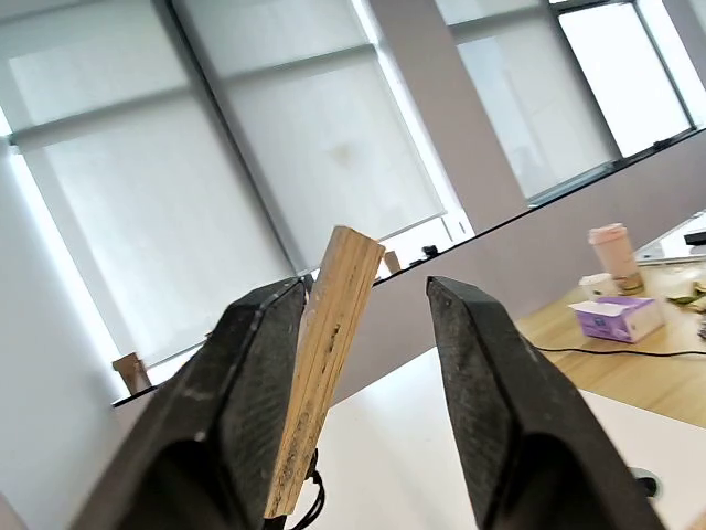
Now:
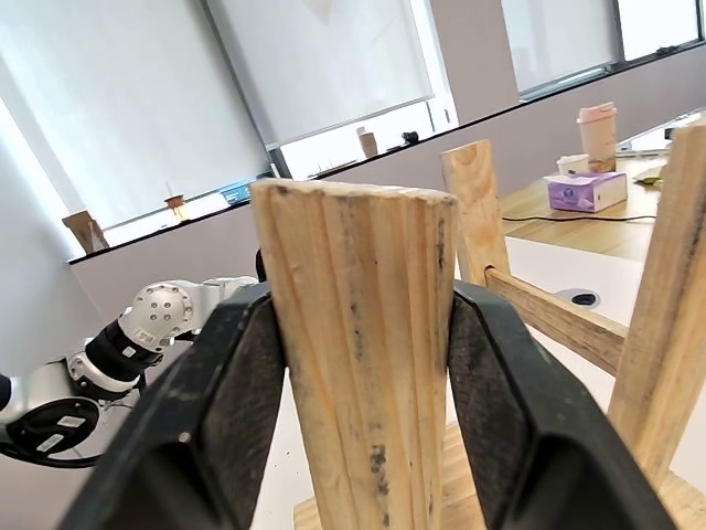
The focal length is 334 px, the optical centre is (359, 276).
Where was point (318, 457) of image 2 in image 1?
out of view
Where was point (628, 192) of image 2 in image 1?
[663, 317]
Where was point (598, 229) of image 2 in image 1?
[643, 367]
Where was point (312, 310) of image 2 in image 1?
moved
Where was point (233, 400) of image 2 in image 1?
on the gripper
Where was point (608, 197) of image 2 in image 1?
[643, 325]
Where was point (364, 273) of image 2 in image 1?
moved
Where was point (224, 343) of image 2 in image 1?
on the gripper
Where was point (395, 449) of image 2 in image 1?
out of view
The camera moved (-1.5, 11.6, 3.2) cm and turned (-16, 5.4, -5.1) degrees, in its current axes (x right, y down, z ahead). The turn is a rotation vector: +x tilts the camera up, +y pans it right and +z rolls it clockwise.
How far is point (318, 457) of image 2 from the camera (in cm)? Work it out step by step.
In image 1: out of view, so can't triangulate
Depth by eye ~ 8.8 cm
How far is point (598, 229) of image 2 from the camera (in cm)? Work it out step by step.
In image 1: (643, 367)
Lens distortion: small
With the camera's turn undone = (643, 367) rotated by (16, -5.4, 5.1) degrees = (578, 289)
Parallax in y = 289 - 229 = 60 px
Pixels from centre = 289 - 276 = 13 px
Depth = (focal length * move down - pixels from centre * move ahead) / parallax = (334 * 11.6 - 13 * 3.2) / 60 = (3874.4 - 41.6) / 60 = 3832.8 / 60 = 63.9 cm
